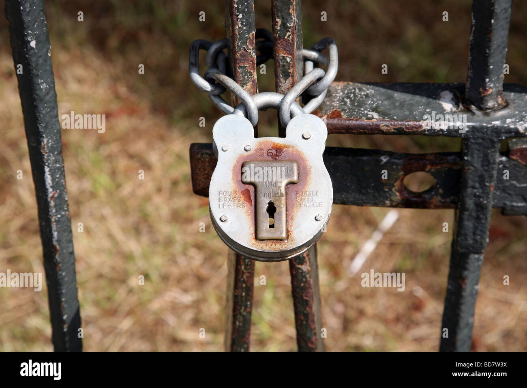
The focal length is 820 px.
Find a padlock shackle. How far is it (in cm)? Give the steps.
Location: (268, 103)
Edges: (238, 104), (303, 108)
Size in the image = √((303 − 238)² + (108 − 104)²) = 65 px
Actual size ≈ 3.4 cm
Depth = focal length × actual size / size in the image = 820 × 3.4 / 65 = 42.9 cm
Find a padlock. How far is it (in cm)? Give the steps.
Location: (270, 188)
Edges: (270, 137), (270, 261)
Size in the image = 261 − 137 = 124 px
Actual size ≈ 6.4 cm
Depth = focal length × actual size / size in the image = 820 × 6.4 / 124 = 42.3 cm
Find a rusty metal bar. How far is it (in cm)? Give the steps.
Location: (469, 240)
Edges: (453, 350), (484, 139)
Size in the image = √((484 − 453)² + (350 − 139)²) = 213 px
Actual size ≈ 12.5 cm
Depth = focal length × actual size / size in the image = 820 × 12.5 / 213 = 48.1 cm
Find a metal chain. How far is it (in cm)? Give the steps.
Location: (275, 100)
Edges: (189, 74), (334, 79)
Size in the image = √((334 − 189)² + (79 − 74)²) = 145 px
Actual size ≈ 7.7 cm
Depth = focal length × actual size / size in the image = 820 × 7.7 / 145 = 43.5 cm
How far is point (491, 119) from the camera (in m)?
0.46
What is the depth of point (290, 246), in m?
0.42
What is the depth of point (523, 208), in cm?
49.1
